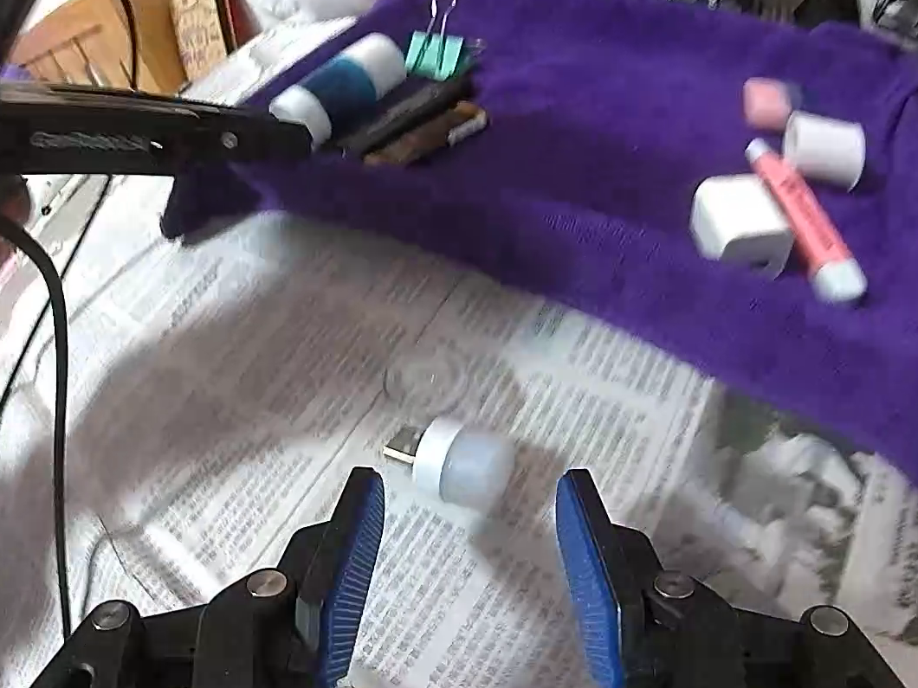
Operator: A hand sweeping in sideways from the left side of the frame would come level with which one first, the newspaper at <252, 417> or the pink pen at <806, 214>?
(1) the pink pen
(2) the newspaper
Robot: 2
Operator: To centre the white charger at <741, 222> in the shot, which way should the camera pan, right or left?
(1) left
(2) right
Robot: 2
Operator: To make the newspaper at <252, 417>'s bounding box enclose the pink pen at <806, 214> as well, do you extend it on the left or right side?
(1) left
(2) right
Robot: 2
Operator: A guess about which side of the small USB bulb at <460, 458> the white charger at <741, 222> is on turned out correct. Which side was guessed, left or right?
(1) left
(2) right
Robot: 2
